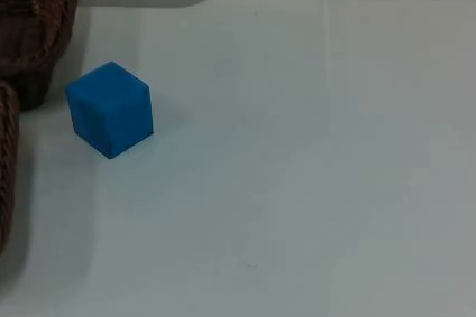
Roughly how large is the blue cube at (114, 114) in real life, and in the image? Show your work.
Real span ≈ 6.7 cm
Opposite edges: (90, 72), (132, 145)
Span in the image = √((132 − 90)² + (145 − 72)²) = 84 px
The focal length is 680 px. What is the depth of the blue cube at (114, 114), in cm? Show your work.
Depth = focal length × real span ÷ span in the image = 680 × 6.7 ÷ 84 = 54.2 cm
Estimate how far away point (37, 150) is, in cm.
57.8
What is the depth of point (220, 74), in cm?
64.4
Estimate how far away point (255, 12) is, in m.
0.71
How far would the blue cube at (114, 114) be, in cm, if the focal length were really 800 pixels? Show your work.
Depth = focal length × real span ÷ span in the image = 800 × 6.7 ÷ 84 = 63.8 cm
